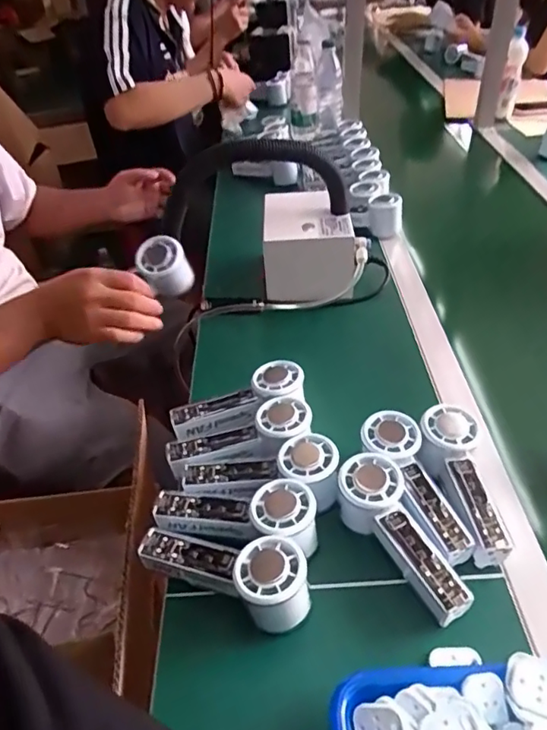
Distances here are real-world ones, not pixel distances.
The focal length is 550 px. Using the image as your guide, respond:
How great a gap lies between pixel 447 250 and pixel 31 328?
1.52m

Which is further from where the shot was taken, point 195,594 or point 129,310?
point 129,310

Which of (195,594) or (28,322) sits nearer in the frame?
(195,594)

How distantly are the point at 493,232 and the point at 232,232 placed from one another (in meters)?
0.92

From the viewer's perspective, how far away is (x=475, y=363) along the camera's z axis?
2.00m

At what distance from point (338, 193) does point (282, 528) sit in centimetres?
49.0

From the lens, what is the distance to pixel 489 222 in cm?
161.9

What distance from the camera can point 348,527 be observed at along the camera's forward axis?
520 millimetres

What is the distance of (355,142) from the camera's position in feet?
3.76

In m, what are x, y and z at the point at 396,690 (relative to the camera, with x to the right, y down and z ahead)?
(0.088, 0.231, 0.387)

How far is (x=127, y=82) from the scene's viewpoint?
1148 mm

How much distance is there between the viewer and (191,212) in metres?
1.08

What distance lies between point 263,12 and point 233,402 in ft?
6.65

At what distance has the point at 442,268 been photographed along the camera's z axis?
1919mm

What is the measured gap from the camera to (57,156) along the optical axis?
90.60 inches

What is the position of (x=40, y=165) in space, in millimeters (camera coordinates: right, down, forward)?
(-891, -761, 2132)

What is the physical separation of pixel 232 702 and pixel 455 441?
11.65 inches

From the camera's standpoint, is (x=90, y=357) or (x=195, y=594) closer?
(x=195, y=594)

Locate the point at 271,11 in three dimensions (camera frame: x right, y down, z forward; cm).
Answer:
(-0.7, -133.0, 208.7)

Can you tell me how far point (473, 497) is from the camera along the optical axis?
495mm

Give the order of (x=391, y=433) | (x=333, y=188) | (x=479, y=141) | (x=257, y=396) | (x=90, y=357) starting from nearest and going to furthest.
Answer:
(x=391, y=433)
(x=257, y=396)
(x=333, y=188)
(x=90, y=357)
(x=479, y=141)

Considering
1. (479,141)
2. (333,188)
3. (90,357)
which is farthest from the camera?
(479,141)

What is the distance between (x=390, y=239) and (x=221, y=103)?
0.60 metres
